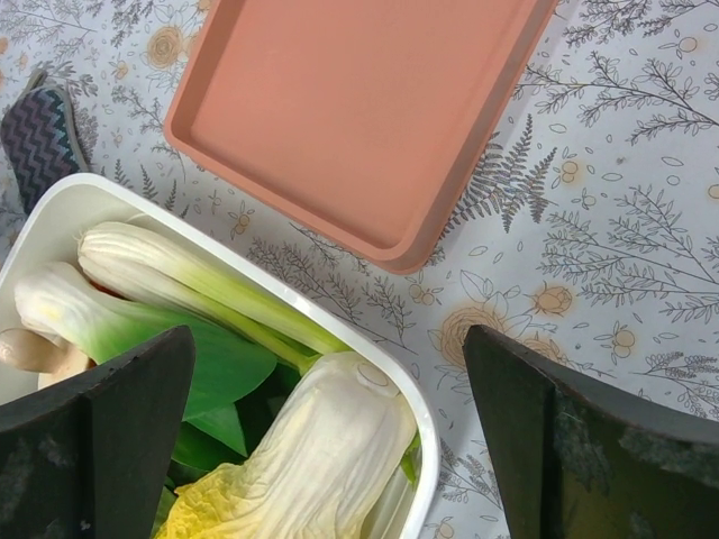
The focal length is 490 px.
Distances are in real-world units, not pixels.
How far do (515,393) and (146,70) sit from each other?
0.451 m

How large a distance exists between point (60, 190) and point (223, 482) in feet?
0.802

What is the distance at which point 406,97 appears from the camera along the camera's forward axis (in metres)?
0.336

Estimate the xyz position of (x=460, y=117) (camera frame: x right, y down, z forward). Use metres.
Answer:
(0.065, -0.099, 0.322)

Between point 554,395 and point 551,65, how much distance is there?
29.1cm

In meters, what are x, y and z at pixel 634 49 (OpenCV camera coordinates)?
(0.168, -0.135, 0.307)

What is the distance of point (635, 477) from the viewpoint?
6.9cm

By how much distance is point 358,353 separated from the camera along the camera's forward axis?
264 mm

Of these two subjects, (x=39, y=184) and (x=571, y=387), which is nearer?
(x=571, y=387)

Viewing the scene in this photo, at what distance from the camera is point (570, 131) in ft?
1.034

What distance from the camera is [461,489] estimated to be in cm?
31.8

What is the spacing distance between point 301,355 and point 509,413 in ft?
0.758

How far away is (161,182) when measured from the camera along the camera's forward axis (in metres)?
0.420

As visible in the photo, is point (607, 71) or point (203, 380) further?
point (607, 71)

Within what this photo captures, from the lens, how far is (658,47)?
0.303m

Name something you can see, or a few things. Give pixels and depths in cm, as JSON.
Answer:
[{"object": "pink tray", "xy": [356, 101], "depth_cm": 34.8}, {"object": "zigzag knitted cloth", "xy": [43, 135], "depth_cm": 44.9}, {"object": "white tub", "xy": [54, 225], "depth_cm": 37.0}]

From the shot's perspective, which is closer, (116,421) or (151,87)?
(116,421)

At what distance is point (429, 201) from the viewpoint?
0.989ft
